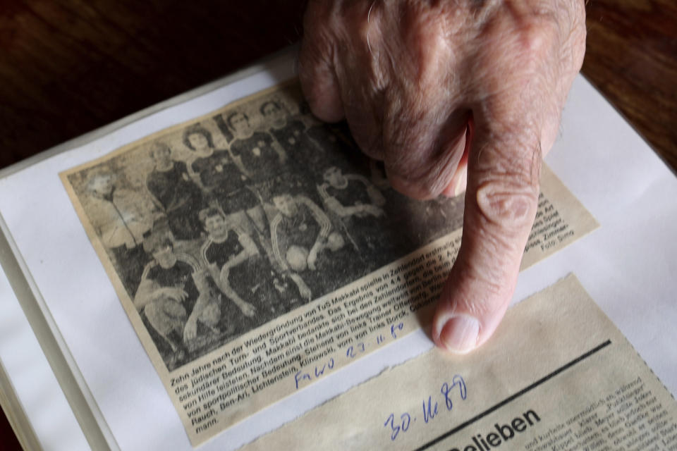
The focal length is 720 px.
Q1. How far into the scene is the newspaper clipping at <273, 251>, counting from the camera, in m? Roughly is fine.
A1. 0.21 m

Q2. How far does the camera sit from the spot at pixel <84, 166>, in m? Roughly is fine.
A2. 0.22 m

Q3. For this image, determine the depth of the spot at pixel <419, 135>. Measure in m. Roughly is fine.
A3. 0.21 m

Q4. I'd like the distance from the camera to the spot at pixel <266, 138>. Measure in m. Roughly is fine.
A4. 0.23 m

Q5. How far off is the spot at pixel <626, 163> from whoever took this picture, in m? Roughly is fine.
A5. 0.22 m

